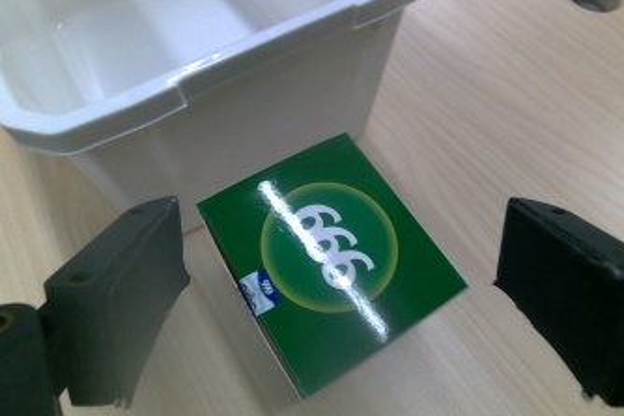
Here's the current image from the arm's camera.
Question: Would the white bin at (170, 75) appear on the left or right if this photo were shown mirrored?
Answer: Right

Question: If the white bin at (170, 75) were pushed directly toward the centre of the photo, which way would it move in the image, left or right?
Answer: Right

